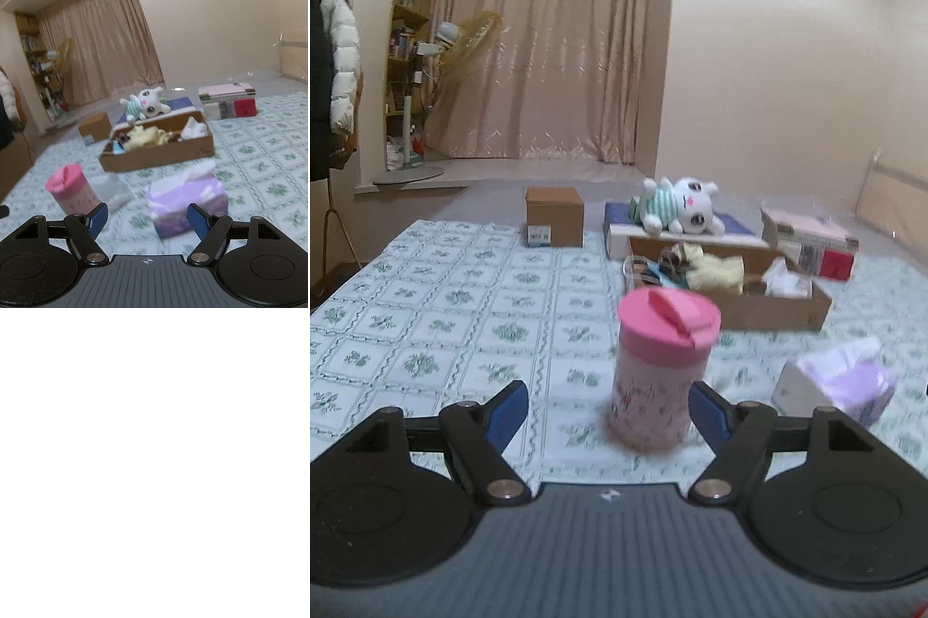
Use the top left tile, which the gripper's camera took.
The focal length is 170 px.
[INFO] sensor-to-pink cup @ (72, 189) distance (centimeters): 30.5
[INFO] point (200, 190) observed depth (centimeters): 28.4
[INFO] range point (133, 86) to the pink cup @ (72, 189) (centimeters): 211.1
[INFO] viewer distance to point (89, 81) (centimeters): 214.8
